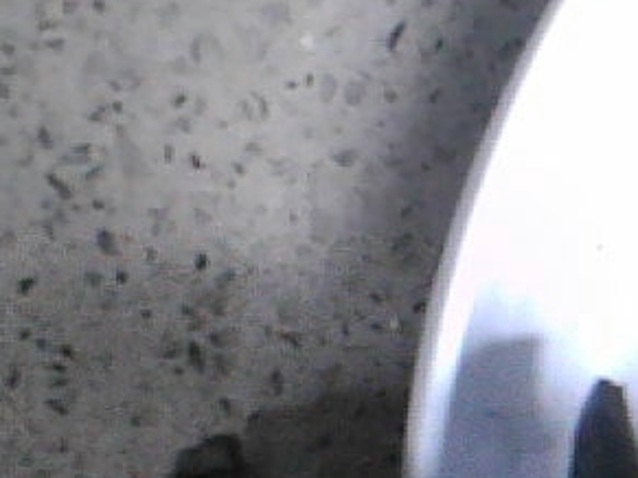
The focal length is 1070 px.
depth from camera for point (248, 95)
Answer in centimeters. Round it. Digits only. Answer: 13
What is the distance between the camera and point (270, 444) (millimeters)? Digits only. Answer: 132
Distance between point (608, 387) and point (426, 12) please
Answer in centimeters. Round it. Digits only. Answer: 5
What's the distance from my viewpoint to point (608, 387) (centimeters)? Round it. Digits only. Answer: 12
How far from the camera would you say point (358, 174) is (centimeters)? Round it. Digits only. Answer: 13
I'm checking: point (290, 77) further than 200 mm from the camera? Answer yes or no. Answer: no
